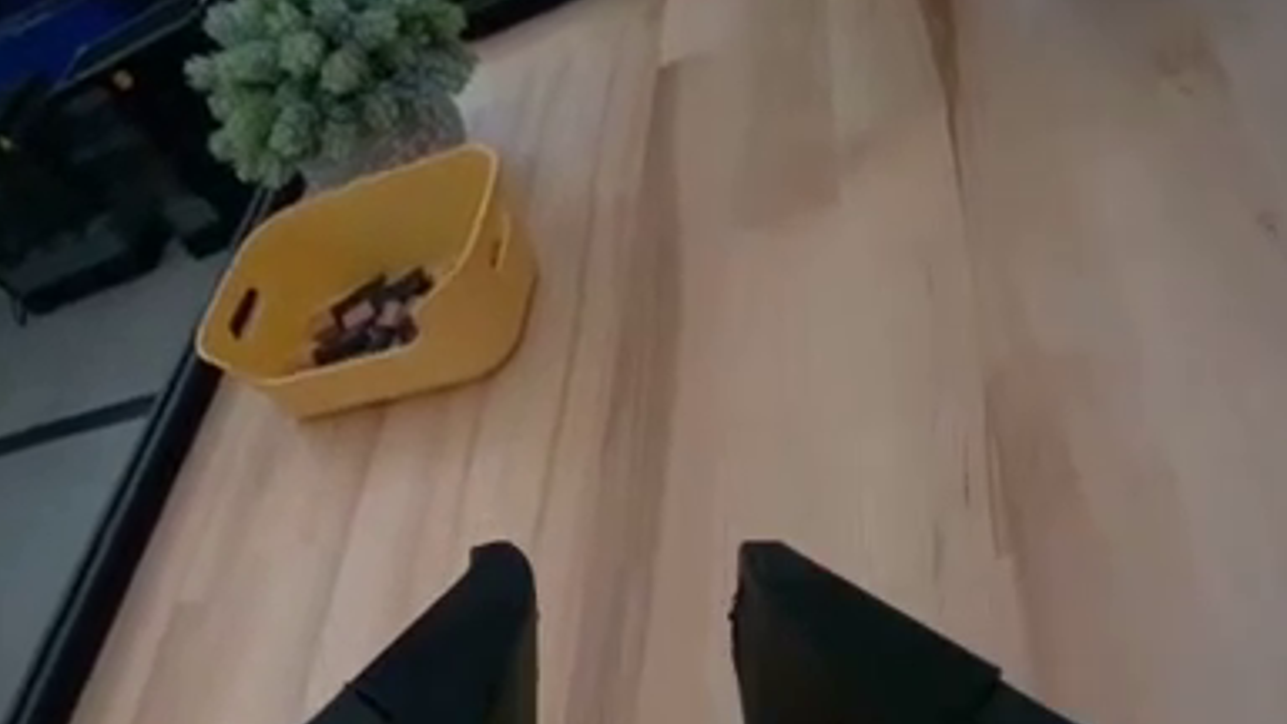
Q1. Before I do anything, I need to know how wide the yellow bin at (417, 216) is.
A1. around 162 mm

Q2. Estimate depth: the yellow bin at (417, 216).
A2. around 525 mm

